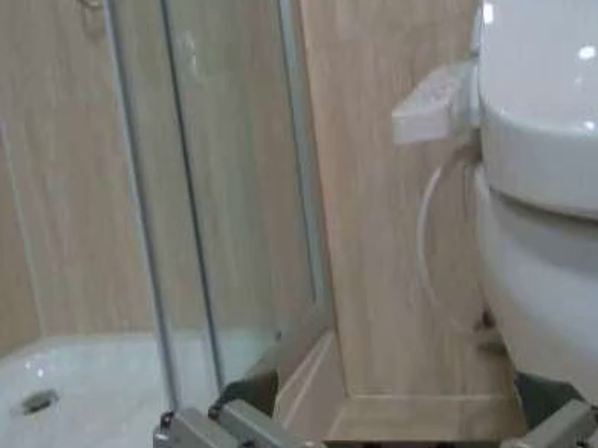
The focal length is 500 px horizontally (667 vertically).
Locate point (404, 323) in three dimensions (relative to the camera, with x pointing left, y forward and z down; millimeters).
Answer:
(-239, 1103, 168)

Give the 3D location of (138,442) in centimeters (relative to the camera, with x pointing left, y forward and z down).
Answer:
(29.7, 99.4, 31.0)

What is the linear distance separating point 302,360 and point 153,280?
1.266ft

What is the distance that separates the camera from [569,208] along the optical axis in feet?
1.09

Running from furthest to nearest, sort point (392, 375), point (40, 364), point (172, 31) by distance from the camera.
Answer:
point (40, 364)
point (392, 375)
point (172, 31)

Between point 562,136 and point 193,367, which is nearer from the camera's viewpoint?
point 562,136

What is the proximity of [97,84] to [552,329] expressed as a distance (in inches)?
47.87

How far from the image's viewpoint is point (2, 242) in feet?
4.71

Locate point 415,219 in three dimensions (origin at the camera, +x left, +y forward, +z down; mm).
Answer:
(-253, 1057, -7)

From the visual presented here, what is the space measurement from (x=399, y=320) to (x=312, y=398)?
0.776 feet

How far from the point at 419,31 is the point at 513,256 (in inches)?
26.15

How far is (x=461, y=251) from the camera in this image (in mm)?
1024

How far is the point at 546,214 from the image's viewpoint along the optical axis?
0.36 meters

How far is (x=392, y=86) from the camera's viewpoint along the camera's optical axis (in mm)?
1034

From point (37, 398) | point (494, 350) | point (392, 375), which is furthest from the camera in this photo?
point (37, 398)

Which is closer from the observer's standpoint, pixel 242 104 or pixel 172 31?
pixel 172 31

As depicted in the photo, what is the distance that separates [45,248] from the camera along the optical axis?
1461mm

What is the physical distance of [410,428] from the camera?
1.04 metres

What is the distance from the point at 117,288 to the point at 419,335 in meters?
0.80

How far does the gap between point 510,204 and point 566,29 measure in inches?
7.06

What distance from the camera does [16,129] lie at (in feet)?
4.70

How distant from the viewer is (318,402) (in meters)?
1.05
